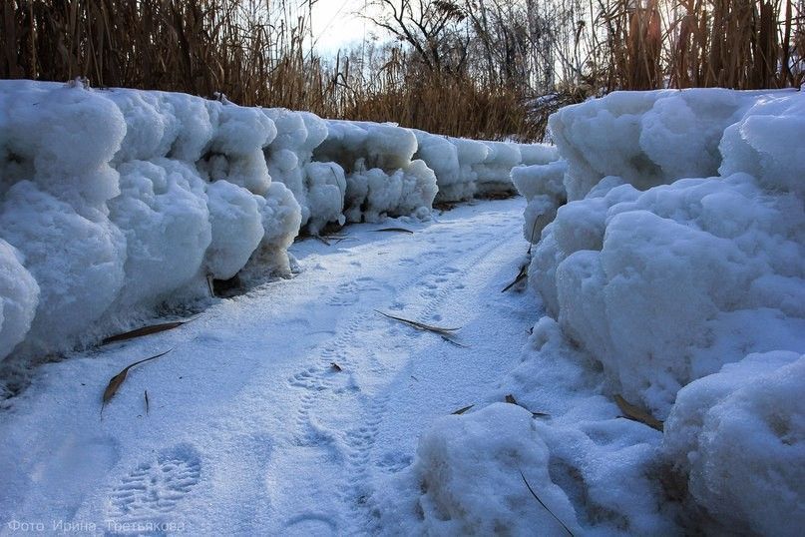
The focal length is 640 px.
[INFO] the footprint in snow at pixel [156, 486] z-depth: 1.29 meters
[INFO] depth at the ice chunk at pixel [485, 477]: 1.08 meters
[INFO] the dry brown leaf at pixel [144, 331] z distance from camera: 1.87 meters
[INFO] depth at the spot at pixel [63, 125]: 1.65 meters
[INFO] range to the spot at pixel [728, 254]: 1.29 meters
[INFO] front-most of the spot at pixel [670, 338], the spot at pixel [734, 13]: the spot at pixel [670, 338]
